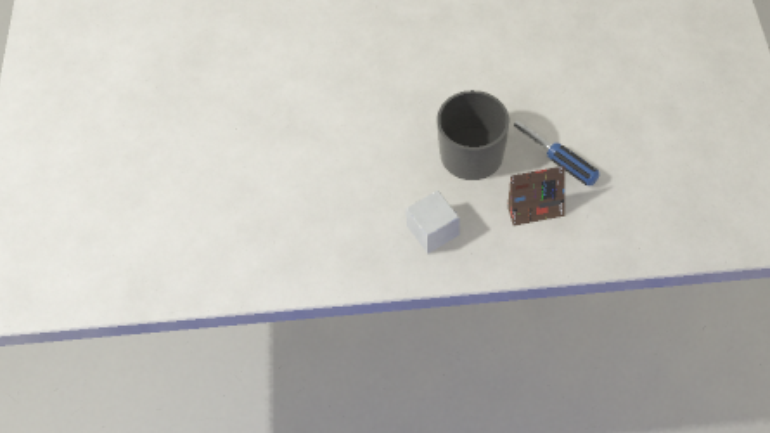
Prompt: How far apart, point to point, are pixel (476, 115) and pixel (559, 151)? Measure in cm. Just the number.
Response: 11.0

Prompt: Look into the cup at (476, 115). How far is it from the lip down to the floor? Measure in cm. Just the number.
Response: 6.7

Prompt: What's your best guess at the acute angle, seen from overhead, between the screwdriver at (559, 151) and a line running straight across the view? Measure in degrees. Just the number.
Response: 44

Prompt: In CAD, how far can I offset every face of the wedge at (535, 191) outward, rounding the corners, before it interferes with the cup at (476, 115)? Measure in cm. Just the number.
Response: 4.4

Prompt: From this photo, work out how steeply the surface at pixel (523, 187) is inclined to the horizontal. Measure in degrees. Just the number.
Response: 69

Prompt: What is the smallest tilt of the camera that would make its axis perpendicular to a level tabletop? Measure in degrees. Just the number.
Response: 30

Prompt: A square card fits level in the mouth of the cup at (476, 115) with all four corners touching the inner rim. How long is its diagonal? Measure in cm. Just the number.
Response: 7.6

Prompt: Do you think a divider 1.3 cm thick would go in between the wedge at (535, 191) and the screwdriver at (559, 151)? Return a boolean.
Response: true

